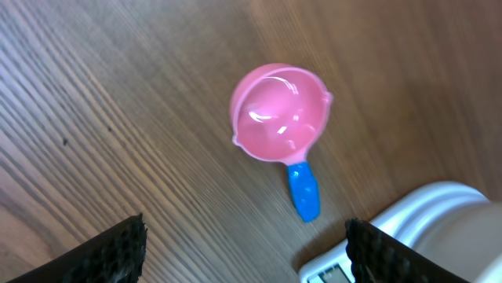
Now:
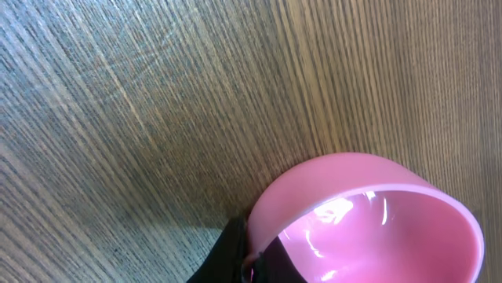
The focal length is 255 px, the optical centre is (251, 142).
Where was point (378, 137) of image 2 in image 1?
[328, 79]
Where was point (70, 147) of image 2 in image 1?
[188, 104]
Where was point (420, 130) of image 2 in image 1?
[355, 70]
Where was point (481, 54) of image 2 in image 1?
[388, 19]
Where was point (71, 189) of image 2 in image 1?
[190, 121]
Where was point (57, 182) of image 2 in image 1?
[185, 119]
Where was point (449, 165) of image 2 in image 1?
[382, 88]
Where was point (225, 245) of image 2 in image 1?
on the gripper
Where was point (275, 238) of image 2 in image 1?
on the gripper
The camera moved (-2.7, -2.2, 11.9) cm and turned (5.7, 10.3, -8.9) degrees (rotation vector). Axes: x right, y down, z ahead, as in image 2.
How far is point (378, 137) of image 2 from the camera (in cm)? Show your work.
Match in image 1: (328, 79)
Lens distortion: small
Without the rotation = (328, 79) rotated by (-5.7, -10.3, 8.9) degrees = (286, 116)
Shift in x = 286 − 378 = -92 px
Pixels from centre = 286 − 251 = 35 px
Depth = (focal length × move right − pixels from centre × move ahead) ÷ shift = (255 × (-2.7) − 35 × 11.9) ÷ (-92) = (-688.5 − 416.5) ÷ (-92) = -1105 ÷ (-92) = 12.0 cm
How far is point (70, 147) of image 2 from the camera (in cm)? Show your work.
Match in image 1: (188, 104)
Lens distortion: small
Without the rotation = (188, 104) rotated by (-5.7, -10.3, 8.9) degrees = (143, 115)
Shift in x = 143 − 70 = 73 px
Pixels from centre = 143 − 251 = -108 px
Depth = (focal length × move right − pixels from centre × move ahead) ÷ shift = (255 × (-2.7) − (-108) × 11.9) ÷ 73 = (-688.5 − (-1285.2)) ÷ 73 = 596.7 ÷ 73 = 8.2 cm
